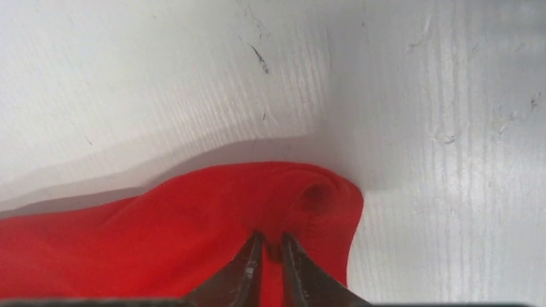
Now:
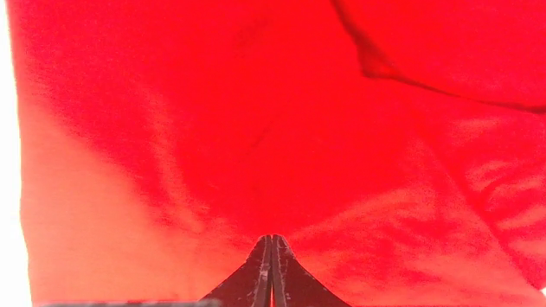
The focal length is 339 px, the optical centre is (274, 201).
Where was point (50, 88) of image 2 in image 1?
out of view
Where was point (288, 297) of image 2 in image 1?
on the gripper
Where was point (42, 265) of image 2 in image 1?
out of view
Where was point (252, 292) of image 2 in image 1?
on the gripper
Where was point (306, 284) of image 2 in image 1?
on the gripper
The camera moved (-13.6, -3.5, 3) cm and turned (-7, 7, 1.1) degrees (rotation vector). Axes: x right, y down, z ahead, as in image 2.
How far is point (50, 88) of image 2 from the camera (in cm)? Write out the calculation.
Same point in image 1: out of view, so can't triangulate
Estimated depth ~ 12.4 cm
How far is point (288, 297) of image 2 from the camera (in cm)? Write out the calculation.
Same point in image 1: it moves with the camera, so can't triangulate
Estimated depth ~ 8.0 cm
